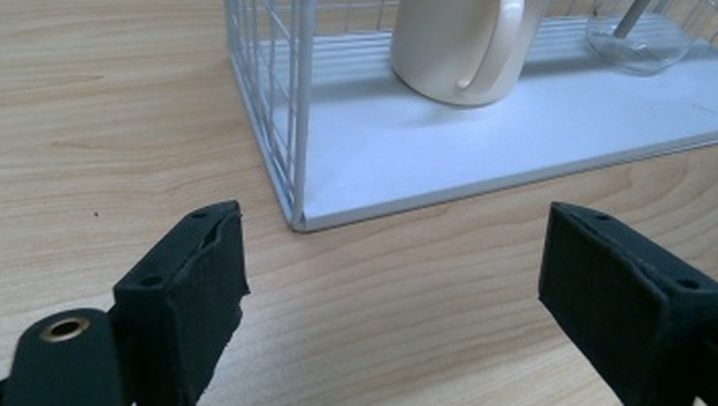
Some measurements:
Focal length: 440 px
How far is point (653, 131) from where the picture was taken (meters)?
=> About 0.286 meters.
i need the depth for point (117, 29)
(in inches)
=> About 11.9 inches.
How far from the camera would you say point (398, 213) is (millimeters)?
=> About 232 millimeters.
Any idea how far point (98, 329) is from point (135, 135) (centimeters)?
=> About 20.6 centimeters.
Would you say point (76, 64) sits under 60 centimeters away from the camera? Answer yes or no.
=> Yes.
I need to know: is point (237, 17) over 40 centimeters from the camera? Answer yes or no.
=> No.
